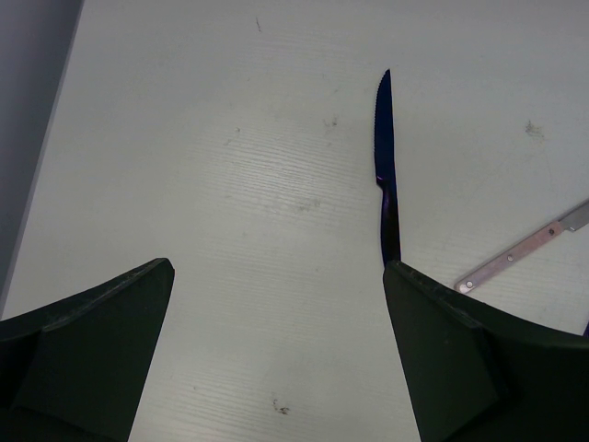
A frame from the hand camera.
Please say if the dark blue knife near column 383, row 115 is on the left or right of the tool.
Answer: For the dark blue knife near column 383, row 115, it's right.
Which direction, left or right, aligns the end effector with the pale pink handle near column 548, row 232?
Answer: It's right for the pale pink handle near column 548, row 232.
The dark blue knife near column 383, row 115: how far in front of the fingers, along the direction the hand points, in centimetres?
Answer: Something like 23 cm.
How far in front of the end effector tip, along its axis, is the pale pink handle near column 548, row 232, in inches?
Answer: Close to 5 in.
